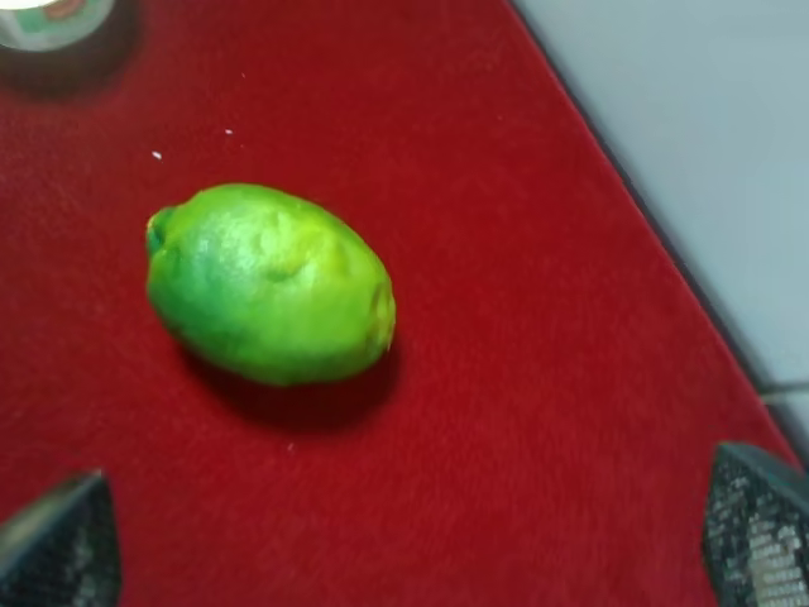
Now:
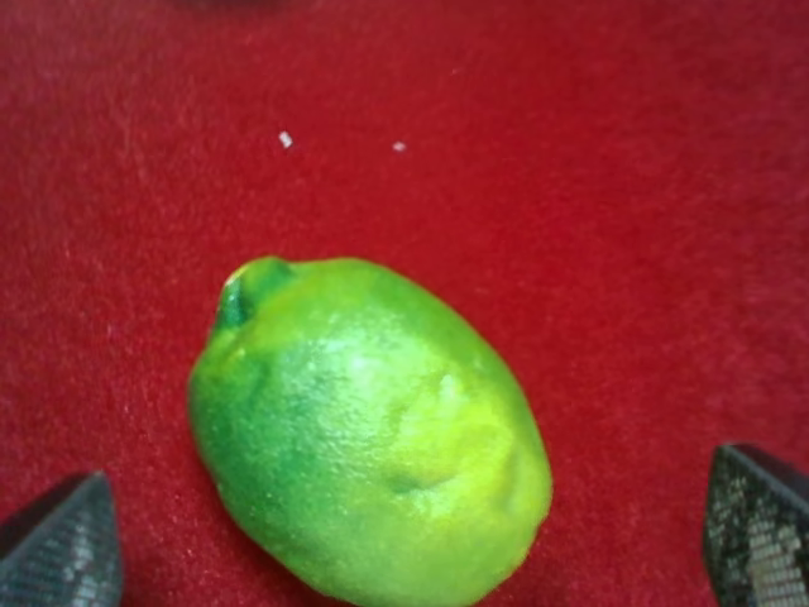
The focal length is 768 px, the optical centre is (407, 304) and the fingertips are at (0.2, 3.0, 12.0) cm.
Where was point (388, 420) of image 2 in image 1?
[253, 244]
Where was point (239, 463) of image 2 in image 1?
[185, 306]
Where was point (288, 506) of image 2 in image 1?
[219, 312]
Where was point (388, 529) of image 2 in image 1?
[278, 301]
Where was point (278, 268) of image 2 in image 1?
[171, 209]
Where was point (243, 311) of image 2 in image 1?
[160, 238]
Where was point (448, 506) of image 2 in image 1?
[308, 279]
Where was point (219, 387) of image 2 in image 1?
[159, 275]
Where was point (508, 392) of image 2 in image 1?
[326, 217]
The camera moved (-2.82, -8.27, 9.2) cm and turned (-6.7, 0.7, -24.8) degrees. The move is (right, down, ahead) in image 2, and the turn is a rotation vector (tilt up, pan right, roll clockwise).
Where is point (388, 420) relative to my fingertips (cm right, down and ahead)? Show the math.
Match in image 1: (253, 244)
Lens distortion: small
With the camera's turn undone = (253, 244) rotated by (6.7, -0.7, 24.8) degrees = (300, 92)
Parallax in y = 92 - 420 = -328 px
Pixels from centre = 92 - 304 = -212 px
Depth = (focal length * move down - pixels from centre * move ahead) / parallax = (768 * (-8.27) - (-212) * 9.2) / (-328) = (-6351.36 - (-1950.4)) / (-328) = -4400.96 / (-328) = 13.4 cm
Right of the camera = (x - centre x) * depth / focal length = (388 - 407) * 13.4 / 768 = -0.3 cm
Down from the camera = (y - centre y) * depth / focal length = (420 - 304) * 13.4 / 768 = 2.0 cm
From the fingertips = (right, down, depth) - fingertips = (-0.3, 2.0, 13.4) - (0.2, 3.0, 12.0) = (-0.5, -1.0, 1.4) cm
Would closing now pinch that exact spot? no
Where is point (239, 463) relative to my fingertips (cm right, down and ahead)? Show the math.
Match in image 1: (185, 306)
Lens distortion: small
With the camera's turn undone = (185, 306) rotated by (6.7, -0.7, 24.8) degrees = (211, 121)
Parallax in y = 121 - 463 = -342 px
Pixels from centre = 121 - 304 = -183 px
Depth = (focal length * move down - pixels from centre * move ahead) / parallax = (768 * (-8.27) - (-183) * 9.2) / (-342) = (-6351.36 - (-1683.6)) / (-342) = -4667.76 / (-342) = 13.6 cm
Right of the camera = (x - centre x) * depth / focal length = (239 - 407) * 13.6 / 768 = -3.0 cm
Down from the camera = (y - centre y) * depth / focal length = (463 - 304) * 13.6 / 768 = 2.8 cm
From the fingertips = (right, down, depth) - fingertips = (-3.0, 2.8, 13.6) - (0.2, 3.0, 12.0) = (-3.2, -0.2, 1.6) cm
Would closing now pinch that exact spot? no
